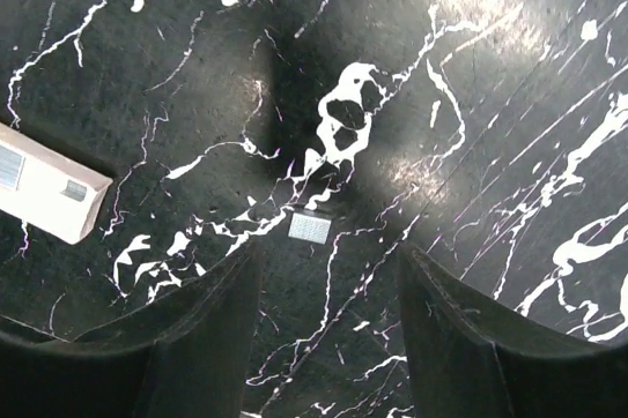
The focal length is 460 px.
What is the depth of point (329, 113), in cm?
18.5
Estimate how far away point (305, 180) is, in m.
0.198
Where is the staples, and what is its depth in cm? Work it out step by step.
Position in the image: (311, 226)
Endpoints: (290, 224), (327, 232)
Apparent size = sqrt((327 - 290)^2 + (232 - 224)^2) = 38 px
True size: about 1.7 cm
Depth = focal length * true size / apparent size = 460 * 1.7 / 38 = 20.6 cm
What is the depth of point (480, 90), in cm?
18.1
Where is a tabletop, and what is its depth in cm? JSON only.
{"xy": [540, 86], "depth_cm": 18.0}
